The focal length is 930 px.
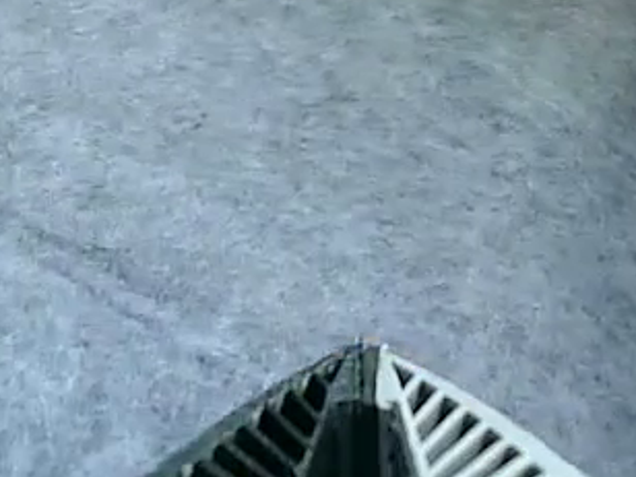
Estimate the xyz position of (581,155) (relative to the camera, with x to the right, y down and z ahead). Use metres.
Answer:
(0.076, -0.024, 0.263)

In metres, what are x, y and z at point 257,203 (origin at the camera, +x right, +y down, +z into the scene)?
(-0.015, -0.009, 0.231)

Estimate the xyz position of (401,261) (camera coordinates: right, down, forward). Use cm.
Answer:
(2.1, 0.6, 22.8)

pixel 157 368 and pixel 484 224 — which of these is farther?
pixel 484 224

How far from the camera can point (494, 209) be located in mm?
244

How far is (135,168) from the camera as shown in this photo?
0.230 meters

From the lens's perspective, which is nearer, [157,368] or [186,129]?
[157,368]

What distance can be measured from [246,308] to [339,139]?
0.060 meters

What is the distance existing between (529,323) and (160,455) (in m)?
0.092

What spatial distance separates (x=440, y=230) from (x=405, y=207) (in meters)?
0.011

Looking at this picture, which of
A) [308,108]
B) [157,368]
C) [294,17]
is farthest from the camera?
[294,17]

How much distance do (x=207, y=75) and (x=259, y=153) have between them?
1.16 inches

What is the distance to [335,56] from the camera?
0.268 meters

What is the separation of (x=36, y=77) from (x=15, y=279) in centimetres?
6.1

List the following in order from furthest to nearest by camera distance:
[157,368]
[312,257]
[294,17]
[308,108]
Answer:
[294,17], [308,108], [312,257], [157,368]

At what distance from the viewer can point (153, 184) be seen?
0.229m

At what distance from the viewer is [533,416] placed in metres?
0.208

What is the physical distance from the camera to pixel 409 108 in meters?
0.261

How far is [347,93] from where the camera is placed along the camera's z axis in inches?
10.22

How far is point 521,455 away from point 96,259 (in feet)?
0.436

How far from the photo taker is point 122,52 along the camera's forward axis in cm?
25.3

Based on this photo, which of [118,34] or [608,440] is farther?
[118,34]

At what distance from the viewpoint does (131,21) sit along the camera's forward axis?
0.855 feet
